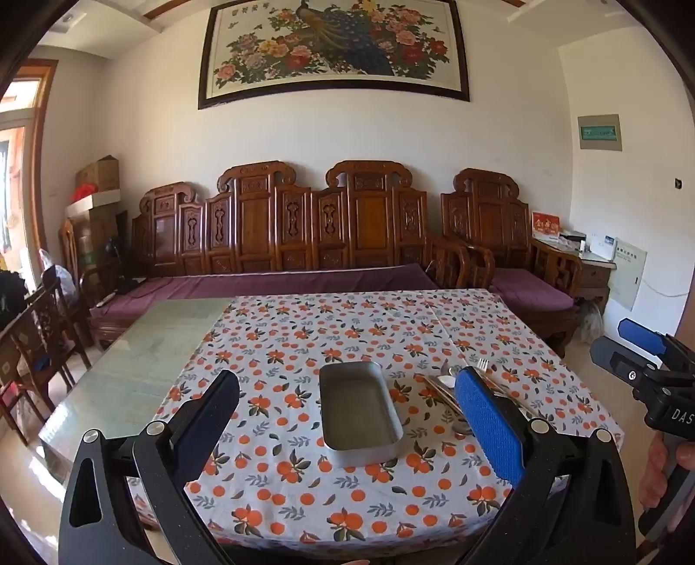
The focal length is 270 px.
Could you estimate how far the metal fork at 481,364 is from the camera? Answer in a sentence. The z-distance from the camera to the metal fork at 481,364 is 56.3 centimetres.
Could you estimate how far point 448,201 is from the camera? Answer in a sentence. The z-distance from the camera to point 448,201 is 152.6 centimetres.
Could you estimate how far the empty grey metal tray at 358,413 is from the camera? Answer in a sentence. The z-distance from the camera to the empty grey metal tray at 358,413 is 46.6 centimetres.
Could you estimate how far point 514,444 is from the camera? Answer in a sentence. The z-distance from the camera to point 514,444 is 6.1 centimetres.
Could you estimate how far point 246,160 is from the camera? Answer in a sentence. The z-distance from the camera to point 246,160 is 145.5 centimetres.
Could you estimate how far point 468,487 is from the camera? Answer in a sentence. The z-distance from the camera to point 468,487 is 29.9 centimetres.
